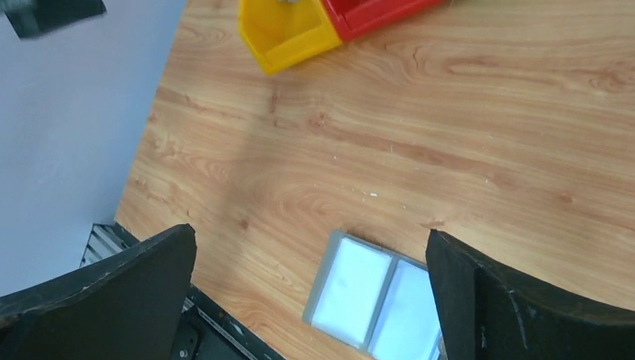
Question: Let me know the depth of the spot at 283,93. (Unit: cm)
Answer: Somewhere near 53.4cm.

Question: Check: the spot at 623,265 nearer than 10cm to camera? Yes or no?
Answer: no

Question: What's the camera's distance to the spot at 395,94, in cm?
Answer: 42.6cm, roughly.

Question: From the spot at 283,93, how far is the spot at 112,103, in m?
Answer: Approximately 0.399m.

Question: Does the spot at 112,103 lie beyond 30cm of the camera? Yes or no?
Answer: yes

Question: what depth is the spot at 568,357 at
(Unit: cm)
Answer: The spot at 568,357 sits about 6.0cm away.

